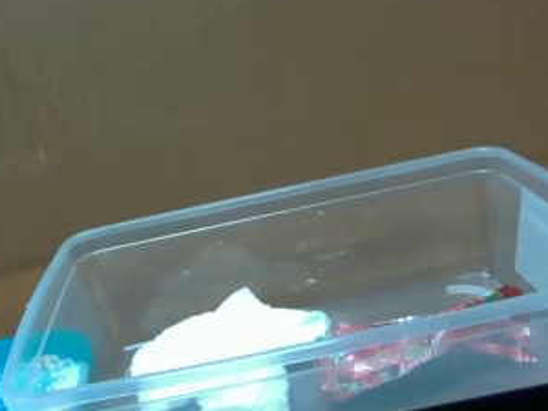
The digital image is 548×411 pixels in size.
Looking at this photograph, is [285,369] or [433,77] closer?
[285,369]

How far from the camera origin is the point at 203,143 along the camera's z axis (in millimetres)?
598

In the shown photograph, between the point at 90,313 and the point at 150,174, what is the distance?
0.744 feet

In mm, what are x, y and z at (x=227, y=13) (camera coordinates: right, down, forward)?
(-44, -175, 552)

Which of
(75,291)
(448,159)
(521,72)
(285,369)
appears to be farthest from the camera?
(521,72)

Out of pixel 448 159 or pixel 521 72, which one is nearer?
pixel 448 159

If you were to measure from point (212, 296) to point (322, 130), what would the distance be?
0.235m

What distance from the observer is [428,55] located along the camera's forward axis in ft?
1.942

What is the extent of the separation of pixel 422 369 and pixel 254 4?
38.4cm

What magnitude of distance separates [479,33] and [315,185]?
0.887 ft

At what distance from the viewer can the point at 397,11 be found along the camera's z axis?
0.572m

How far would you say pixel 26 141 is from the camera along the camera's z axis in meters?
0.575

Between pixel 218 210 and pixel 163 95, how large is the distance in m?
0.192

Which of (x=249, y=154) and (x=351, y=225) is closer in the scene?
(x=351, y=225)

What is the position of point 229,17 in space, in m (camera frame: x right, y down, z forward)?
(-0.042, -0.172, 0.554)

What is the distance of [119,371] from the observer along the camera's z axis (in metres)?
0.418

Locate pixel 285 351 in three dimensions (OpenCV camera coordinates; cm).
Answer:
(0.5, 6.8, 27.1)

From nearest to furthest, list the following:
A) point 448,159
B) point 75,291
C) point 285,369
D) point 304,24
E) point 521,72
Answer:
1. point 285,369
2. point 75,291
3. point 448,159
4. point 304,24
5. point 521,72

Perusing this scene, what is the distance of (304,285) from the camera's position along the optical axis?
0.457 m

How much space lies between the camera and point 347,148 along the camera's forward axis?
2.032 feet

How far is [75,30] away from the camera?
0.541 metres

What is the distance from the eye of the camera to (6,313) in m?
0.538

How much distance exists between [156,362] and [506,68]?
1.468 feet
